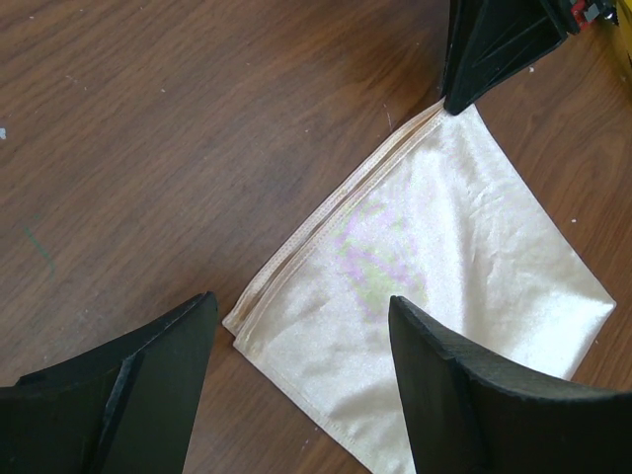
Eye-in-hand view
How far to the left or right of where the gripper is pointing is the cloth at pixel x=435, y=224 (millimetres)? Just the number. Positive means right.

+96

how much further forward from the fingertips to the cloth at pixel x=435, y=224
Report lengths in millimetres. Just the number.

124

